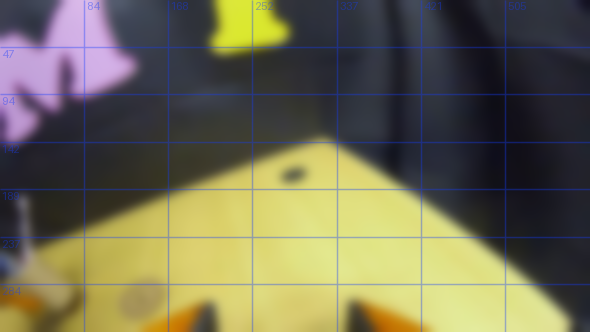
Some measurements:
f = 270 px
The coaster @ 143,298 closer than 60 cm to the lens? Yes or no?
Yes.
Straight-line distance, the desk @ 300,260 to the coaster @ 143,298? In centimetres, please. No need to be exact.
23
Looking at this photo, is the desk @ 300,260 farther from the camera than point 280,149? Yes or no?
No.
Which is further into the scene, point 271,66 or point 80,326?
point 271,66
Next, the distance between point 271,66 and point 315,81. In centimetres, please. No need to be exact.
11
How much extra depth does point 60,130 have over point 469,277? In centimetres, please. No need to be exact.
17
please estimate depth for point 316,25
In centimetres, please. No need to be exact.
47
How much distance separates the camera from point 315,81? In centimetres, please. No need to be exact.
54
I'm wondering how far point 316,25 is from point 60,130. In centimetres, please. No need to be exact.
59
